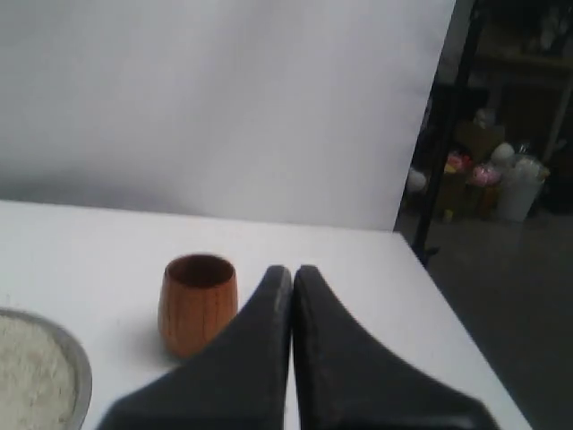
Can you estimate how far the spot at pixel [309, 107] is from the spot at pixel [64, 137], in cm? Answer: around 38.6 cm
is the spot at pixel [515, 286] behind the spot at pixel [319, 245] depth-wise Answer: yep
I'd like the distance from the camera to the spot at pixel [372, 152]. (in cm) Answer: around 72.3 cm
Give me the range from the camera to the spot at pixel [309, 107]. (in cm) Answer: around 69.0 cm
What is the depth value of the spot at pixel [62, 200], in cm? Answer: around 73.4 cm
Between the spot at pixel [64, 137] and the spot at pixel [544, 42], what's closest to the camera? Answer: the spot at pixel [64, 137]
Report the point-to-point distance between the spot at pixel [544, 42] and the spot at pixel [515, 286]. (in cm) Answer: around 194.0 cm
